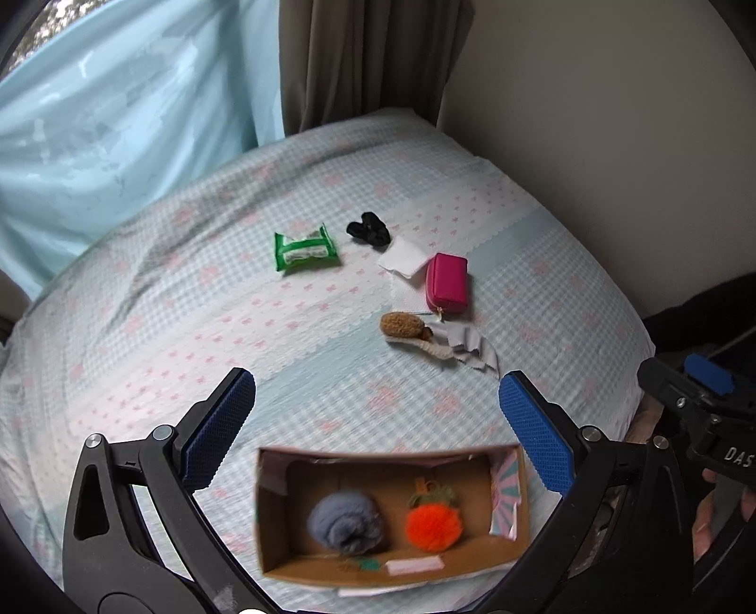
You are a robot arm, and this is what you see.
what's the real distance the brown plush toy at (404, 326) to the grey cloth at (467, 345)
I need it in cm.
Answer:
11
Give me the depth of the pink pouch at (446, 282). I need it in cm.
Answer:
47
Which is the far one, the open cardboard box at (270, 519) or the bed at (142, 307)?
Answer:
bed
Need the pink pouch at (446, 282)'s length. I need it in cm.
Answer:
11
